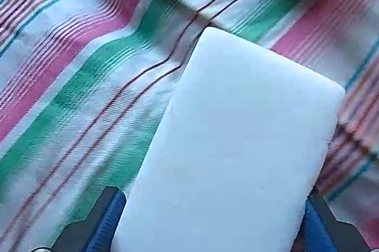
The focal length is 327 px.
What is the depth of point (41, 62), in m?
0.164
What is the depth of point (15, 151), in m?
0.151
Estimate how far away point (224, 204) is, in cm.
10.4
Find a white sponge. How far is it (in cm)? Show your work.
Pixel: (233, 169)
Edge pixels: (148, 149), (302, 215)
Size in the image = sqrt((302 - 148)**2 + (215 - 149)**2) = 168 px
Real size ~ 5.8 cm
Distance = focal length * real size / size in the image = 327 * 5.8 / 168 = 11.3 cm
